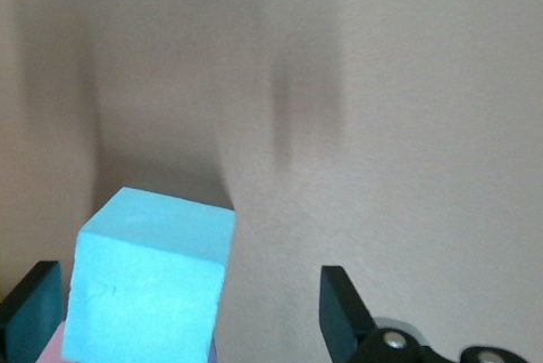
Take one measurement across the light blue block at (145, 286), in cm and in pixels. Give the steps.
Real size ~ 5.3 cm
Edge pixels: (73, 273), (218, 300)
Apparent size = sqrt((218 - 73)**2 + (300 - 273)**2) = 147 px
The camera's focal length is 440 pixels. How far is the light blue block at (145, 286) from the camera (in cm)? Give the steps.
Depth = focal length * real size / apparent size = 440 * 5.3 / 147 = 15.9 cm
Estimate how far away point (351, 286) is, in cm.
13.2
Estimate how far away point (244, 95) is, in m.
0.218
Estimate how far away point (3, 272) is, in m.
0.247
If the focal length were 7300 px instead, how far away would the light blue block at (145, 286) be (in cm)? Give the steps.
Depth = focal length * real size / apparent size = 7300 * 5.3 / 147 = 263.2 cm
